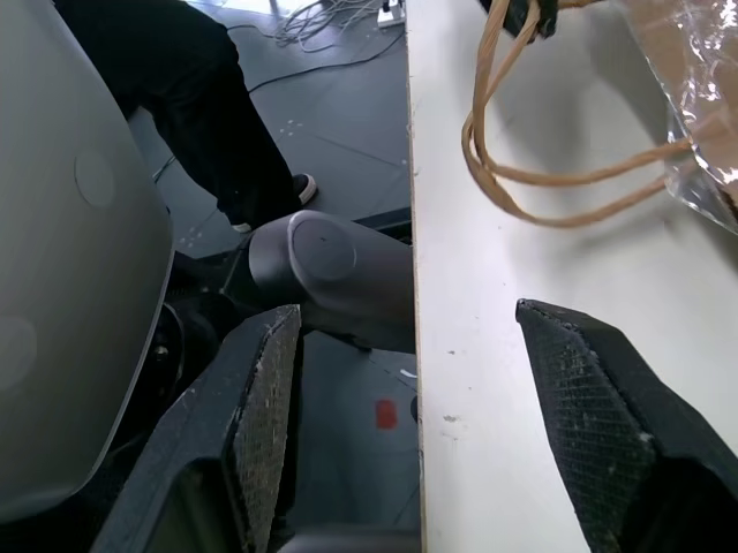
The scene depth at the spot at x=437, y=198 is 20.4 centimetres.
Going straight from the spot at x=695, y=424 to the spot at x=407, y=29 covers 27.0 centimetres.
In this image, the spot at x=429, y=512 is behind the spot at x=271, y=348 by roughly 6.5 centimetres.
The direct distance between the spot at x=437, y=198 and the spot at x=271, y=348 works out to 14.1 centimetres.
The distance between the lens and the spot at x=444, y=53 is 24.9 centimetres.
The distance between the lens and the spot at x=223, y=424 is 6.3 centimetres.
The estimated distance from the spot at x=223, y=424 to the spot at x=444, y=53 is 24.3 centimetres.
